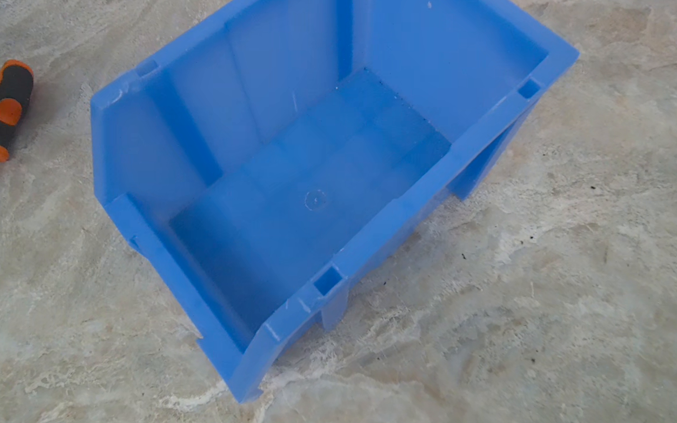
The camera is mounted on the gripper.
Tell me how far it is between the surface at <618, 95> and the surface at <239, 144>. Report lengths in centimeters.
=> 31.2
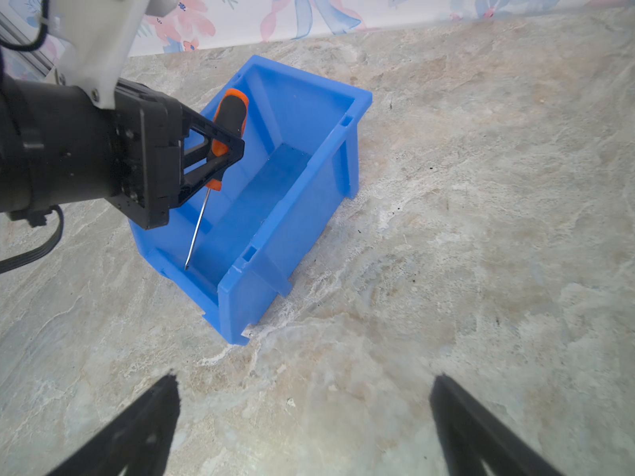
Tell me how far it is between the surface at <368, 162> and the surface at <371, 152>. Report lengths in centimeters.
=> 1.6
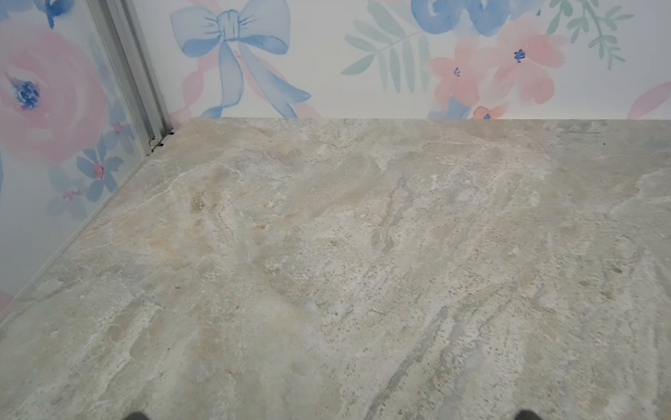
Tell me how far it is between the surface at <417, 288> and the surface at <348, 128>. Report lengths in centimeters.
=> 23.4
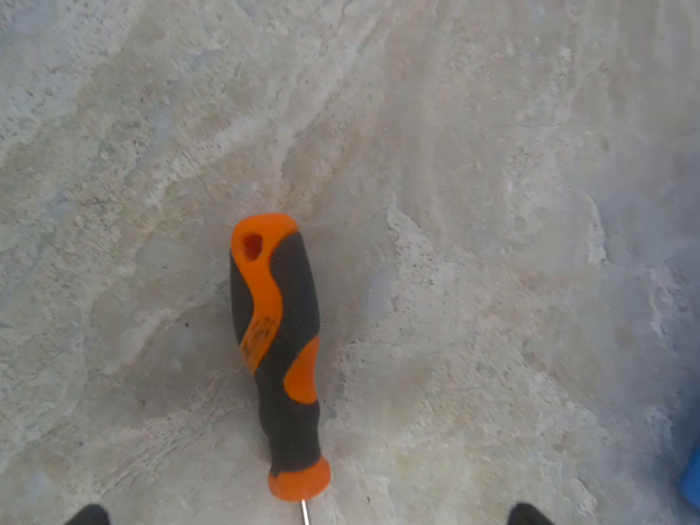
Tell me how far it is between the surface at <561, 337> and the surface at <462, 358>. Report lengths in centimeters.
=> 4.1
